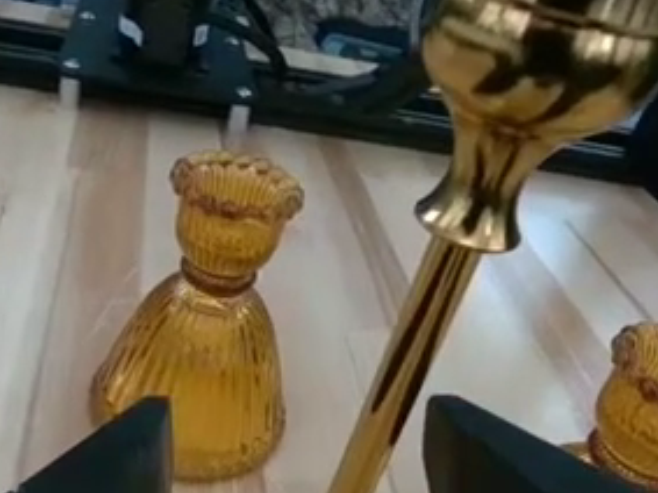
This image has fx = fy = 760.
Tell me which of the spot at pixel (196, 147) and the spot at pixel (191, 275) sits nearer to the lens. the spot at pixel (191, 275)
What depth does the camera see the spot at pixel (156, 336) at in m? about 0.228 m
What's the distance to the spot at pixel (526, 363) from the camera position in m? about 0.334 m
Which has the larger depth value, the spot at pixel (154, 145) or the spot at pixel (261, 256)? the spot at pixel (154, 145)
Is the spot at pixel (136, 70) less than 0.2 m away from where the picture was taken? Yes or no? no
What is the distance between the spot at pixel (191, 275) and the spot at pixel (526, 363), measured point to point in m? about 0.174 m
